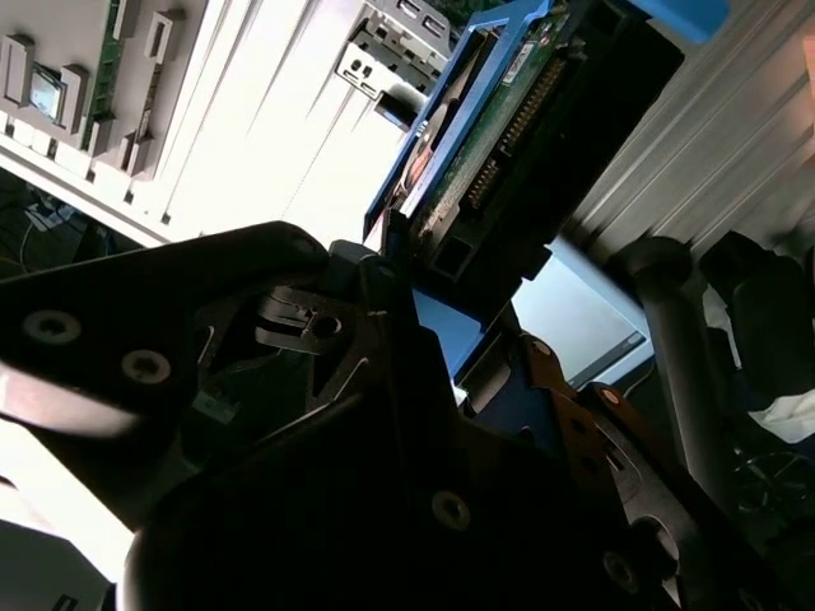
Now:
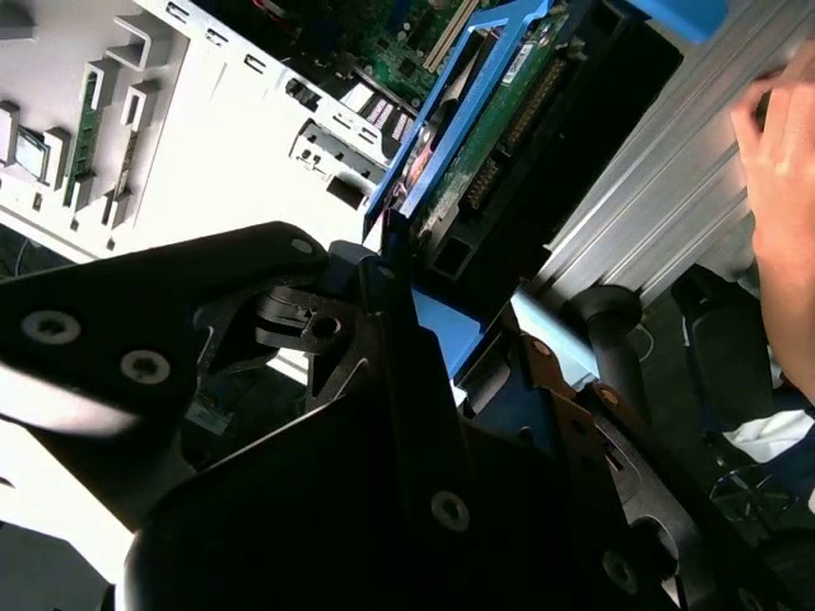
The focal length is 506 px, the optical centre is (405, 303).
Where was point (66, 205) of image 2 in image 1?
[84, 150]
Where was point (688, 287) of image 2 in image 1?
[719, 259]
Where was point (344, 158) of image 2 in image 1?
[397, 69]
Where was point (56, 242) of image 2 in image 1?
[71, 195]
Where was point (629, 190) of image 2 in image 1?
[685, 131]
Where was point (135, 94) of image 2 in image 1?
[161, 21]
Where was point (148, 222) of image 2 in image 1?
[169, 173]
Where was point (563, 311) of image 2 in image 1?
[609, 265]
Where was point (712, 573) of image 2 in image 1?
on the gripper
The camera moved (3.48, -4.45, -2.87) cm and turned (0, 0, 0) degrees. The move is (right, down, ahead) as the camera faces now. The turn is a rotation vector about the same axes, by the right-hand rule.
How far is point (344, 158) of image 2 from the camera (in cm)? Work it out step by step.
Match in image 1: (397, 69)
Lens distortion: small
With the camera's turn undone = (397, 69) rotated by (0, 0, 0) degrees = (397, 69)
Parallax in y = 69 − 158 = -89 px
Pixels from centre = 69 − 303 = -234 px
Depth = (focal length × move down − pixels from centre × move ahead) / parallax = (506 × (-4.45) − (-234) × (-2.87)) / (-89) = (-2251.7 − 671.58) / (-89) = -2923.28 / (-89) = 32.8 cm
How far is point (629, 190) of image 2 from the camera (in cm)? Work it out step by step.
Match in image 1: (685, 131)
Lens distortion: small
With the camera's turn undone = (685, 131) rotated by (0, 0, 0) degrees = (685, 131)
Parallax in y = 131 − 190 = -59 px
Pixels from centre = 131 − 303 = -172 px
Depth = (focal length × move down − pixels from centre × move ahead) / parallax = (506 × (-4.45) − (-172) × (-2.87)) / (-59) = (-2251.7 − 493.64) / (-59) = -2745.34 / (-59) = 46.5 cm
